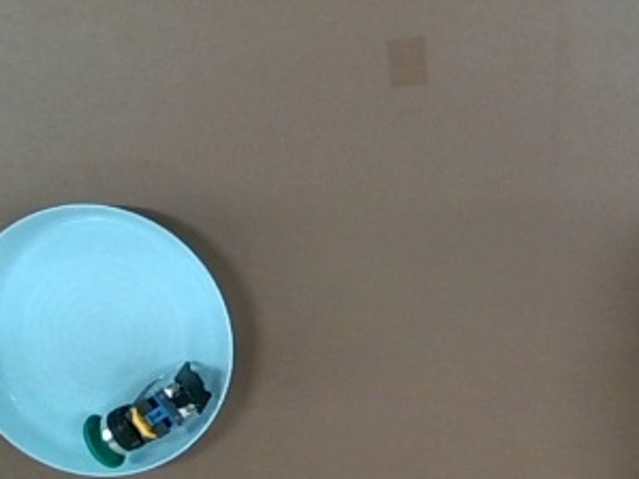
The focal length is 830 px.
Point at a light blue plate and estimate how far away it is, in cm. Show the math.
Position in the image: (84, 304)
Opposite edges: (94, 206), (94, 475)
Span in pixels = 475 - 206 = 269 px
True span ≈ 18.1 cm
Depth = focal length * true span / span in pixels = 830 * 18.1 / 269 = 55.8 cm
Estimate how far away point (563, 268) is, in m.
0.54
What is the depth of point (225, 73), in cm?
52.8
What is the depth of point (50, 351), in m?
0.56
